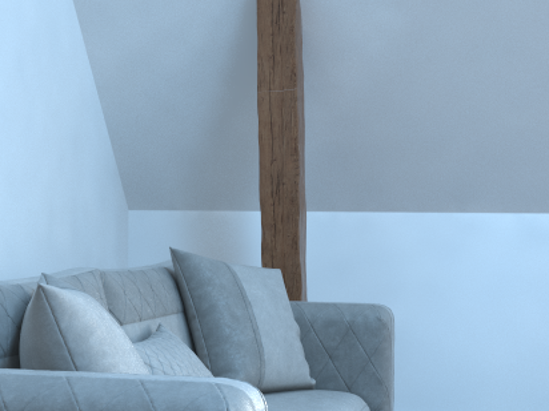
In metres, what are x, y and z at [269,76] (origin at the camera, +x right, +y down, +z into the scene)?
(-0.02, -0.49, 4.47)

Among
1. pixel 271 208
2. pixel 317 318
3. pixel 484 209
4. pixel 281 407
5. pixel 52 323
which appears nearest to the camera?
pixel 52 323

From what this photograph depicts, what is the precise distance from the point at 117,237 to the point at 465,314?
154 cm

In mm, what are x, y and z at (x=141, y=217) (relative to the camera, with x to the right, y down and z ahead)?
(-598, 55, 5318)

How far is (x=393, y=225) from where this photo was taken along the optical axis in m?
5.09

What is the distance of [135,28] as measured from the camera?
15.4ft

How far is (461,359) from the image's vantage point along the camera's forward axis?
197 inches

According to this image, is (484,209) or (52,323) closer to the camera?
(52,323)

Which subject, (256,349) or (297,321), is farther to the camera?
(297,321)

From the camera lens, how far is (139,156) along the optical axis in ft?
16.8

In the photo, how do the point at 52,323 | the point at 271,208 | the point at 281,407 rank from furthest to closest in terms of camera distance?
1. the point at 271,208
2. the point at 281,407
3. the point at 52,323

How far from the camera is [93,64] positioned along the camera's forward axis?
4.84m

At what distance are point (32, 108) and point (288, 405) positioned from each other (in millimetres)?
1502

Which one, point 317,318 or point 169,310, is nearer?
point 169,310

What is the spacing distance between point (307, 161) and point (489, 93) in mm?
824

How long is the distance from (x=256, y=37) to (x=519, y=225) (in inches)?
53.8

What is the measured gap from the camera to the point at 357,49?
4595 mm

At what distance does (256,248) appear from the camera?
521cm

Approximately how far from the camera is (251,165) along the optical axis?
199 inches

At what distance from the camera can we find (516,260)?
4978 mm

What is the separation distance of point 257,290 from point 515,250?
5.03 feet

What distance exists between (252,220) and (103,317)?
287 cm

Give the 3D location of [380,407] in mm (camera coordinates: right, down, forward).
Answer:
(365, 699, 4065)
